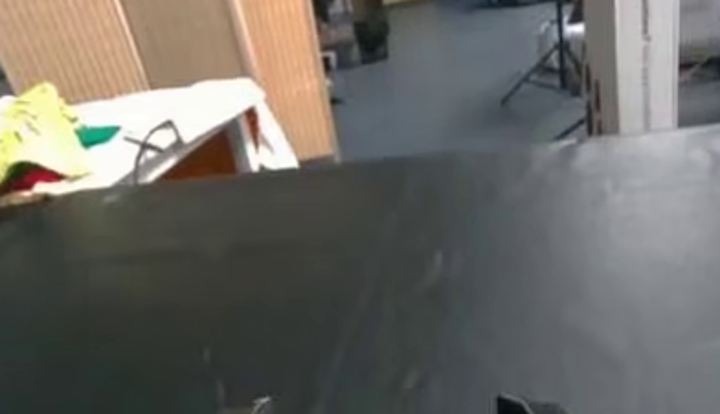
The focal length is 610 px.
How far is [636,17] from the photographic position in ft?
3.903

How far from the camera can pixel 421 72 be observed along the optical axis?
14.574 ft

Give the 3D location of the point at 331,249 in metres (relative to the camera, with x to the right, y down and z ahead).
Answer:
(-0.025, 0.037, 0.523)

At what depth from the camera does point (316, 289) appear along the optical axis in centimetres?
46.8

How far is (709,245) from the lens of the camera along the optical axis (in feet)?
1.341

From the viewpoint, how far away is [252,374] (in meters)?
0.389

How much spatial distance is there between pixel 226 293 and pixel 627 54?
103.2cm

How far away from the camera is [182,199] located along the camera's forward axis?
28.36 inches

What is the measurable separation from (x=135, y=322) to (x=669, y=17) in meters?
1.130

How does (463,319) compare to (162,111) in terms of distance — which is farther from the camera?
(162,111)

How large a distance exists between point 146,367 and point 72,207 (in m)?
0.438

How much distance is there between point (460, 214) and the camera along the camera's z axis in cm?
53.2

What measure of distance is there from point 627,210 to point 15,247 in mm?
656

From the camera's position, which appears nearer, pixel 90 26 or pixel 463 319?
pixel 463 319

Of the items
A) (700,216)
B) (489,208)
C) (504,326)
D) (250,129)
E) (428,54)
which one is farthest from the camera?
(428,54)

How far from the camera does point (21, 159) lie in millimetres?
840

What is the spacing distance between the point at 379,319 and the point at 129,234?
0.360 metres

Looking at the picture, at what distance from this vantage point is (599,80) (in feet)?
5.119

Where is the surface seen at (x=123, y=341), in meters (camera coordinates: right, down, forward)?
(-0.184, 0.105, 0.462)

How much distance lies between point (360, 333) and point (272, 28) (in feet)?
7.959

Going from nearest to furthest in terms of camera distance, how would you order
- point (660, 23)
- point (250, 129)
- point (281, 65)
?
point (660, 23) < point (250, 129) < point (281, 65)

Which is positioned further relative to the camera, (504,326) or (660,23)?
(660,23)

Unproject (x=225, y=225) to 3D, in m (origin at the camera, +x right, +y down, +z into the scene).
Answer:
(-0.139, 0.020, 0.624)
